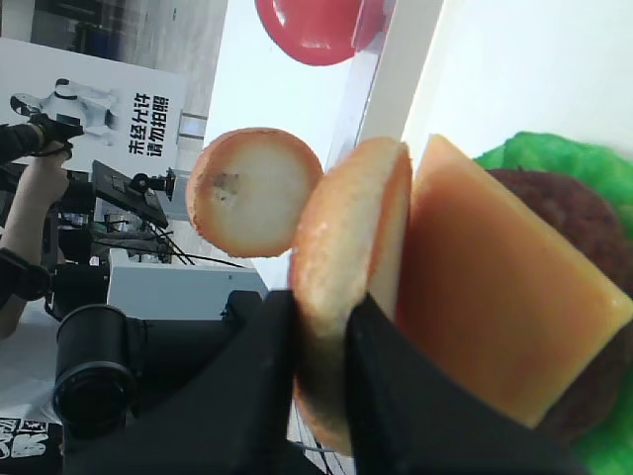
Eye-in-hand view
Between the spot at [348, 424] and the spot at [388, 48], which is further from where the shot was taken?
the spot at [388, 48]

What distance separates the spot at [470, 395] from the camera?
approx. 74 millimetres

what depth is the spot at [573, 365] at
approx. 113 millimetres

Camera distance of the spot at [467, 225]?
approx. 143 millimetres

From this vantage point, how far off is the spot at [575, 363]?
approx. 113 millimetres

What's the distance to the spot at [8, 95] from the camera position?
approx. 2339 millimetres

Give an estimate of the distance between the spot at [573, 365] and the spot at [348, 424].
approx. 54 millimetres

